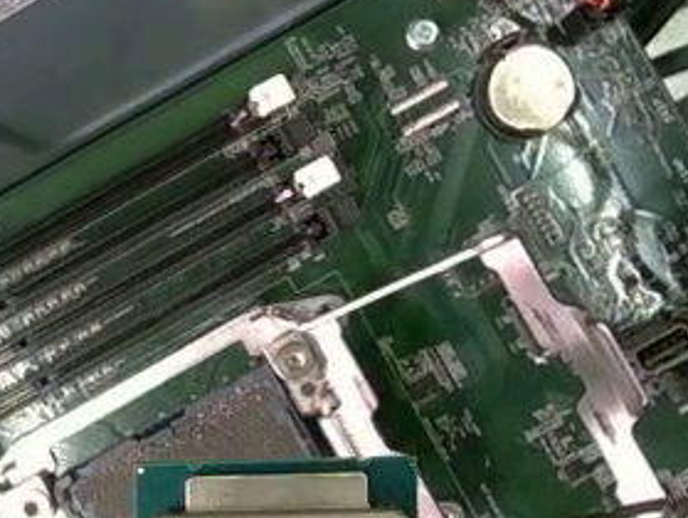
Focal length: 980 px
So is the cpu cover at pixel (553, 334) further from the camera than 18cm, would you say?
yes
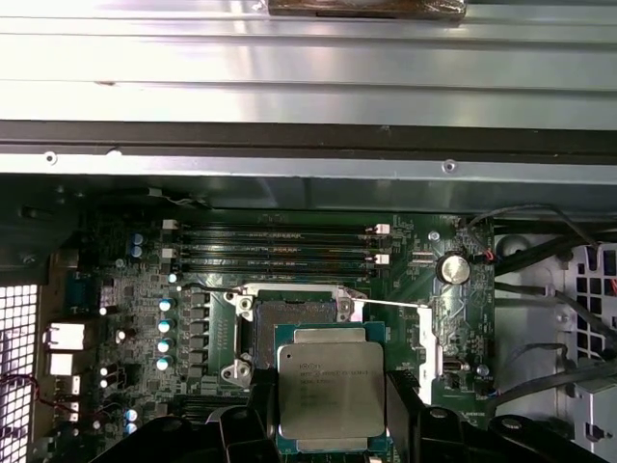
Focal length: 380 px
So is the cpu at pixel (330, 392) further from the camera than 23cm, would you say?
no
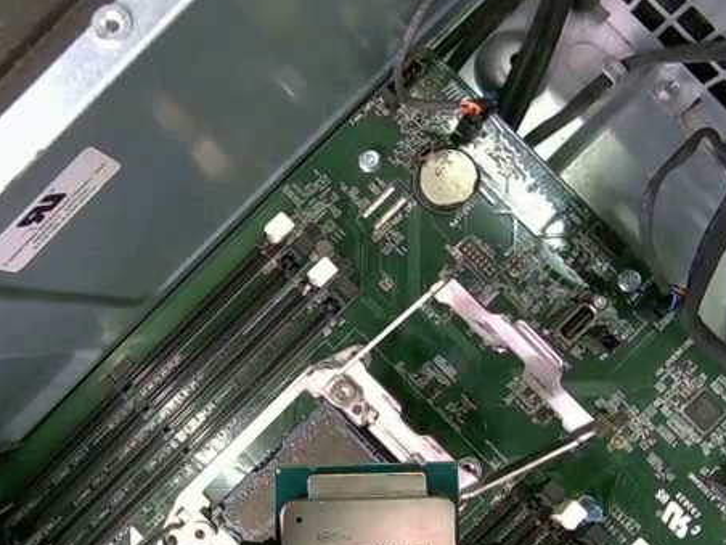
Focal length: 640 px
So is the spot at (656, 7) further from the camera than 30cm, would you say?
no
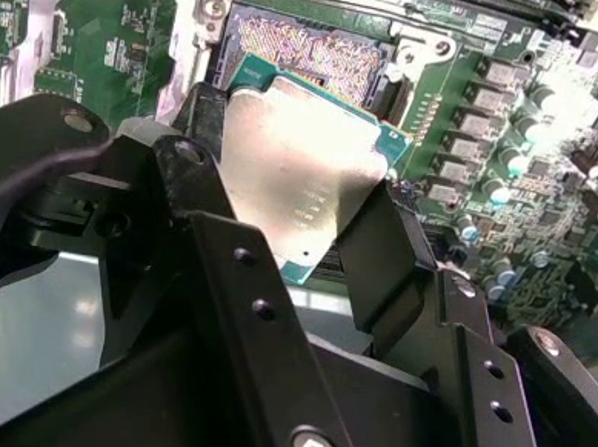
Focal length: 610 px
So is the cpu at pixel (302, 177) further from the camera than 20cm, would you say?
no
